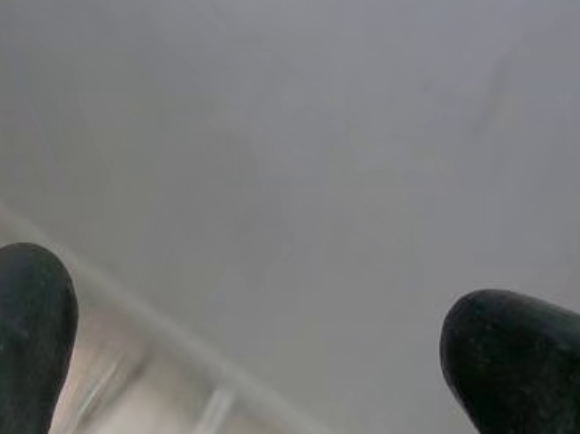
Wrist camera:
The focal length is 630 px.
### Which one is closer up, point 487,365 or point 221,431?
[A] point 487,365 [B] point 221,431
A

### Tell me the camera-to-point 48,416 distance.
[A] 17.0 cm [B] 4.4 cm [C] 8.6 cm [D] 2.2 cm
C

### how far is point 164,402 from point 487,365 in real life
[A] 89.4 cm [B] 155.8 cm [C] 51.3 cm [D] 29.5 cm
A

